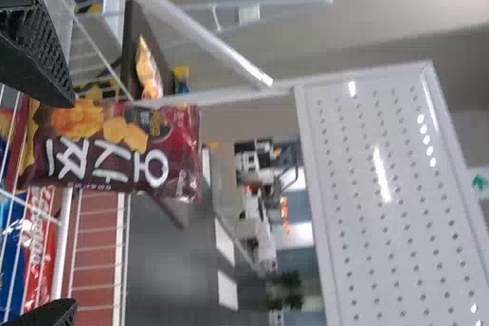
Wider than 80 mm? I mean the snack bag at [122, 147]. True or false? -> true
I'd like the distance from the camera to the snack bag at [122, 147]. Roughly is fine. -> about 483 mm
Figure out the length of the snack bag at [122, 147]. Roughly is fine. -> about 225 mm
